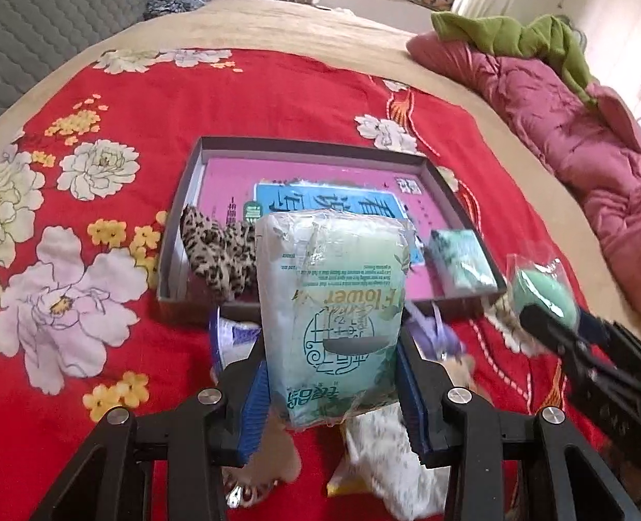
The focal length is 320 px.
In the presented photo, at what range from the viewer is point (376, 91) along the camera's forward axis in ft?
1.829

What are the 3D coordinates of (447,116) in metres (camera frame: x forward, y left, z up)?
(0.592, -0.267, 0.307)

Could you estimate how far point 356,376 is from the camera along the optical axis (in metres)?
0.105

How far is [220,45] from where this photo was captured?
615 mm

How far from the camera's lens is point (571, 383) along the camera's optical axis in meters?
0.121

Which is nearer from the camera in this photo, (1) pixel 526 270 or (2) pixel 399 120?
(1) pixel 526 270

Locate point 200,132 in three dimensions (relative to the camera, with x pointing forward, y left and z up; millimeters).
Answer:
(378, 160, 168)

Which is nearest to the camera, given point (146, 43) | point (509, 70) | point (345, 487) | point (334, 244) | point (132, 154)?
point (334, 244)

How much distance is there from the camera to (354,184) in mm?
378

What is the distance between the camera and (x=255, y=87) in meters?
0.474

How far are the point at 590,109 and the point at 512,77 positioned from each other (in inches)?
11.01

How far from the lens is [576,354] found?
0.131m

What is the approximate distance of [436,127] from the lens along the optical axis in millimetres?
545

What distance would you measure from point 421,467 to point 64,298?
0.284m

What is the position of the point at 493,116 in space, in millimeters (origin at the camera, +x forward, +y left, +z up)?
(769, -503, 424)

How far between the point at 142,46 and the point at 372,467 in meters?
0.867

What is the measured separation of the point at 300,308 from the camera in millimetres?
97

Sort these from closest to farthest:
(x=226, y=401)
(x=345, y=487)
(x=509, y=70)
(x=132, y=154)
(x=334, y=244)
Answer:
(x=226, y=401) < (x=334, y=244) < (x=345, y=487) < (x=132, y=154) < (x=509, y=70)

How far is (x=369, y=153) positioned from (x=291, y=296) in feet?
1.120

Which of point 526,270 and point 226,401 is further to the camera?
point 526,270

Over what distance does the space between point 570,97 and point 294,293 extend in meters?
1.105

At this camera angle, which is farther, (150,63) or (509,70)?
(509,70)
